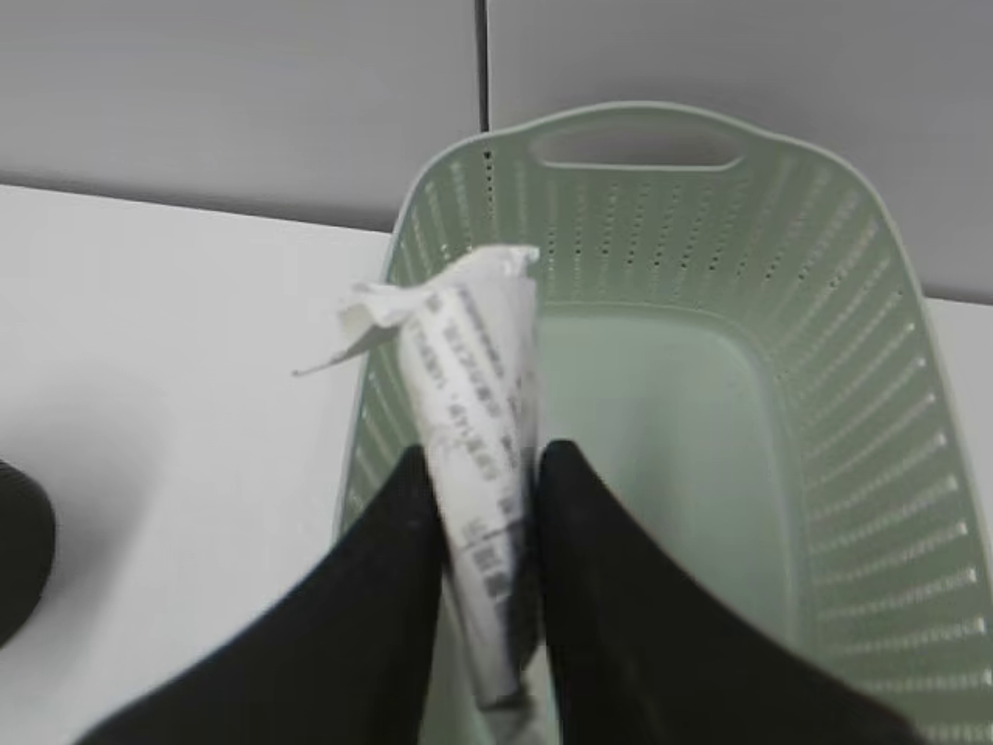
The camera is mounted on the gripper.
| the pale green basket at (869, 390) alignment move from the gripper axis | 0.121 metres to the right, then 0.040 metres down |
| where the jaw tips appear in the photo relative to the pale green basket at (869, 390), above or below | below |
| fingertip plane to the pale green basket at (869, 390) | 0.110 metres |
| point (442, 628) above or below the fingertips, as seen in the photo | below |
